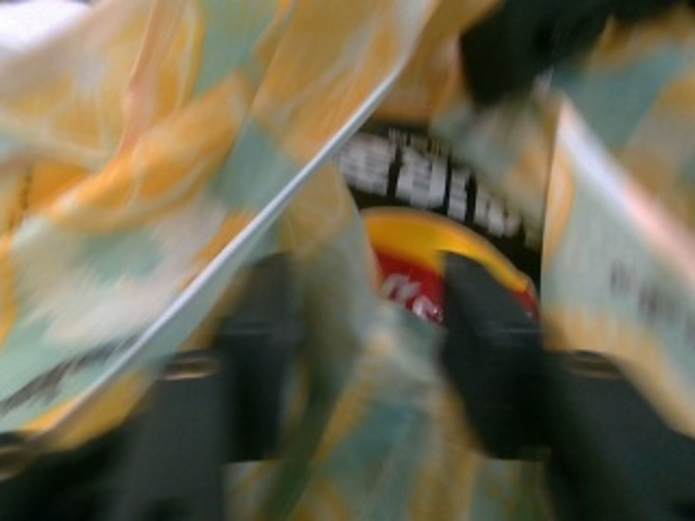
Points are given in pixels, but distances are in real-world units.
The segment joining pixel (157, 422) and pixel (557, 400) has a length of five centimetres.
Between pixel (268, 394) and pixel (596, 380), the distance is five centimetres.
Pixel (485, 291) lies at a distance from pixel (498, 44) of about eight centimetres.
The depth of pixel (596, 380) is seven centimetres.
In the comparison between pixel (498, 44) and pixel (557, 400), the closer to the camera is pixel (557, 400).
Looking through the camera, pixel (552, 398) is about six centimetres away.
The distance from the camera to pixel (157, 422) is five centimetres.
The image puts pixel (485, 291) at a depth of nine centimetres.
